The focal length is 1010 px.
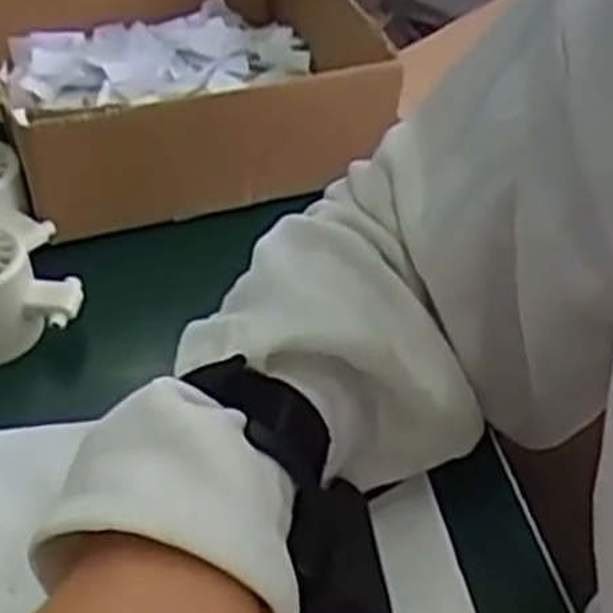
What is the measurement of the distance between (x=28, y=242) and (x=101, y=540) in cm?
28.3

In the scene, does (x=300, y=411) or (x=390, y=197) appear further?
(x=390, y=197)

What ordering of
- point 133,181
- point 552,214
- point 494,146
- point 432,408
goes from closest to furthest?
point 552,214
point 494,146
point 432,408
point 133,181

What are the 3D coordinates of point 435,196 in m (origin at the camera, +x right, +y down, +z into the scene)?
(0.044, -0.037, 0.355)

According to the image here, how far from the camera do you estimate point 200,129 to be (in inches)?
20.00

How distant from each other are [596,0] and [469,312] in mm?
121

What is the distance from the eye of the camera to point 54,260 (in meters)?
0.524

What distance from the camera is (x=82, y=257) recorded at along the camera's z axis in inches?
21.10

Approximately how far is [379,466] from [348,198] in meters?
0.103

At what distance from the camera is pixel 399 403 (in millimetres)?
352

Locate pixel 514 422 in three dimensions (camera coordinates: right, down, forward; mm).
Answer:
(81, 46, 401)

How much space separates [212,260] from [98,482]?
30.6 cm

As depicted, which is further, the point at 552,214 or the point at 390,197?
the point at 390,197

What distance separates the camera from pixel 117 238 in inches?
21.11

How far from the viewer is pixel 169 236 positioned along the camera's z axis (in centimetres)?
54.9

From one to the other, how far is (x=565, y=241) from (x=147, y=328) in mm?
325

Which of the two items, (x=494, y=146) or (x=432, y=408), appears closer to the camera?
(x=494, y=146)

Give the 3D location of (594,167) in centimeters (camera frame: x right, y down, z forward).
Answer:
(7.6, -3.6, 28.1)

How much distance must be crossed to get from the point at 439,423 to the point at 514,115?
0.112m

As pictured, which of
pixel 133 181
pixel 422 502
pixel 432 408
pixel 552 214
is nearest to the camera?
pixel 552 214

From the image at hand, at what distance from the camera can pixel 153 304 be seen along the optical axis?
0.570m

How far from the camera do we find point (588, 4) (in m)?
0.272

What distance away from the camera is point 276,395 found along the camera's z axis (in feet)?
1.021
